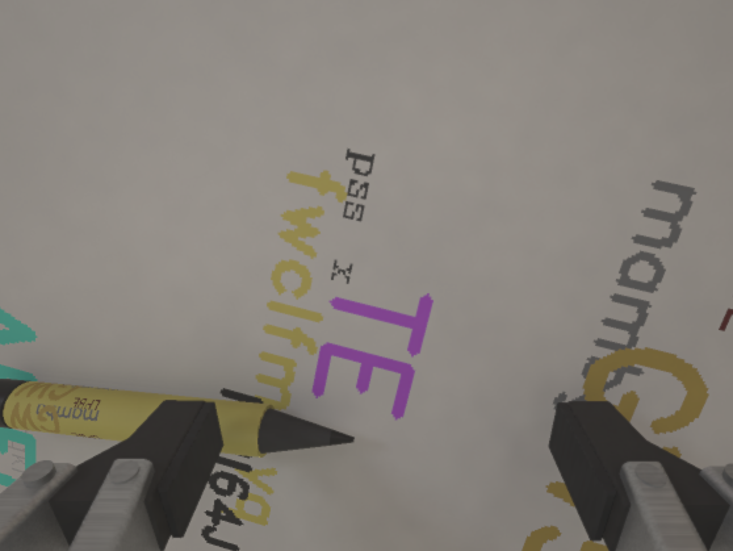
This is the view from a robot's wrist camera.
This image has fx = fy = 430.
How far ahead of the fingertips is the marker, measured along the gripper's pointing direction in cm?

~1.0 cm

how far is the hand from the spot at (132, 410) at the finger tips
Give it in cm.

~6.6 cm

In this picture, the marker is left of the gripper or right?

Left

